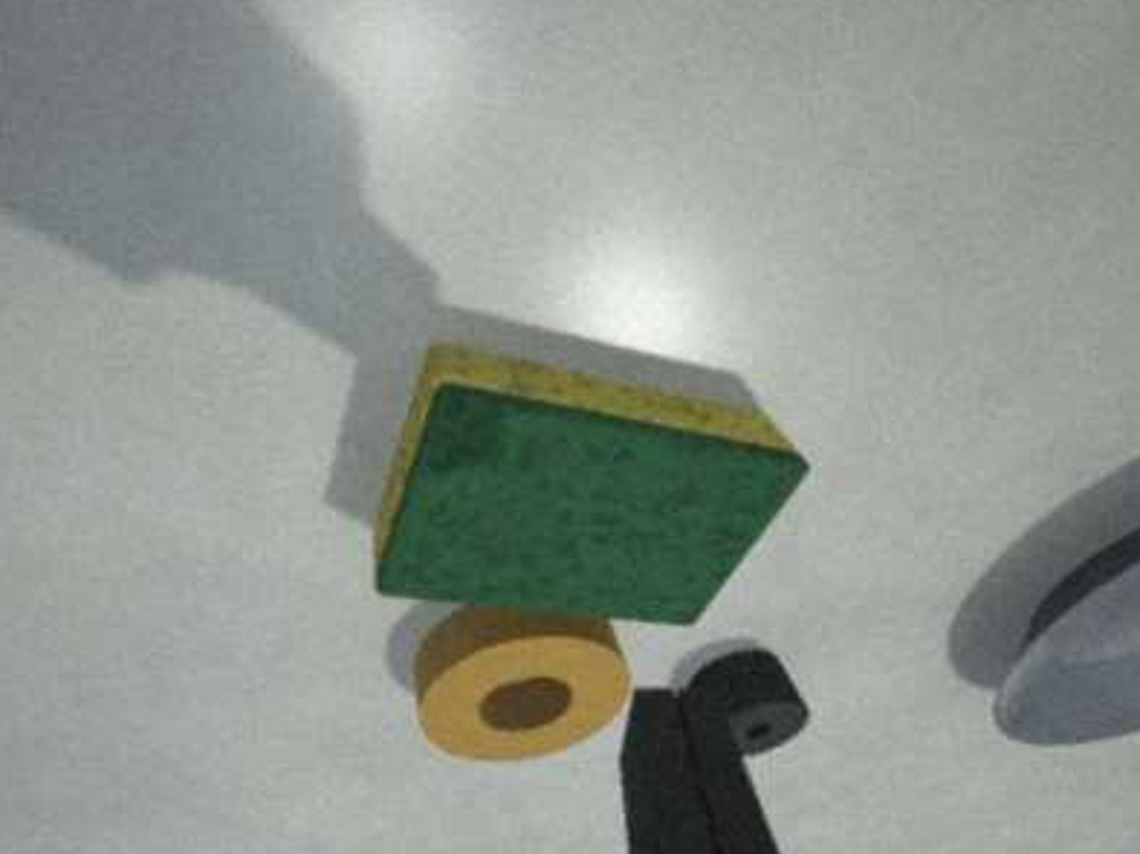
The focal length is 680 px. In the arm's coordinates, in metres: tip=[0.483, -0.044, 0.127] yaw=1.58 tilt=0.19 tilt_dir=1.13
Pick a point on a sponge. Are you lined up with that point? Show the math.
Sponge: at (574, 493)
Where the gripper would land: (582, 516)
Offset right in the picture ≈ -0.003 m
Offset up in the picture ≈ 0.008 m
Picture right, in the arm's axes = (cos(yaw), sin(yaw)) = (cos(1.58), sin(1.58)) = (-0.009, 1.000)
Picture up, in the arm's axes = (-sin(yaw), cos(yaw)) = (-1.000, -0.009)
Move = offset right · picture right + offset up · picture up = -0.003 · (-0.009, 1.000) + 0.008 · (-1.000, -0.009) = (-0.008, -0.003) m
Goal = tip + move = (0.483, -0.044) + (-0.008, -0.003) = (0.475, -0.047) m
Distance to move = √((-0.008)² + (-0.003)²) = 0.009 m
Lined up (within 0.02 m)? 0.009 < 0.02, so yes
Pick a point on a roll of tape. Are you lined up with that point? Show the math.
Roll of tape: at (525, 707)
Where the gripper would land: (582, 516)
Offset right in the picture ≈ -0.006 m
Offset up in the picture ≈ -0.105 m
Picture right, in the arm's axes = (cos(yaw), sin(yaw)) = (cos(1.58), sin(1.58)) = (-0.009, 1.000)
Picture up, in the arm's axes = (-sin(yaw), cos(yaw)) = (-1.000, -0.009)
Move = offset right · picture right + offset up · picture up = -0.006 · (-0.009, 1.000) + (-0.105) · (-1.000, -0.009) = (0.105, -0.005) m
Goal = tip + move = (0.483, -0.044) + (0.105, -0.005) = (0.588, -0.049) m
Distance to move = √(0.105² + (-0.005)²) = 0.105 m
Lined up (within 0.02 m)? 0.105 ≥ 0.02, so no
